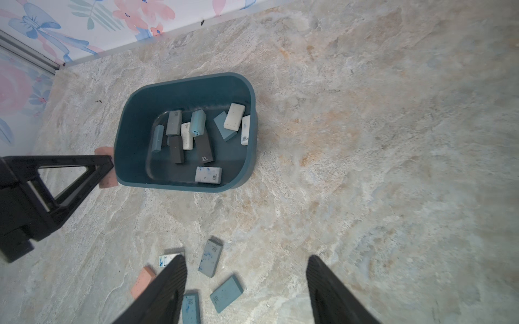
(1) In the camera view, is neither 'the gripper is left of the pink eraser @ [146, 276]' nor 'the pink eraser @ [146, 276] is right of the gripper' false? Format: JSON
Solution: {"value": "no"}
(2) If the aim is to nudge the pink eraser @ [146, 276] so it ends up nearer the teal eraser @ [229, 290], should the gripper contact the pink eraser @ [146, 276] on its left or right side from the camera's perspective? Format: JSON
Solution: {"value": "left"}
(3) If y increases upward from the bottom of the image, is the y of the dark grey eraser @ [175, 139] minus the y of the pink eraser @ [146, 276] positive or negative? Format: JSON
Solution: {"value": "positive"}
(4) Trimming the picture strip by strip from its bottom, does the dark grey eraser @ [175, 139] survive longer than the teal eraser @ [229, 290]? Format: JSON
Solution: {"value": "yes"}
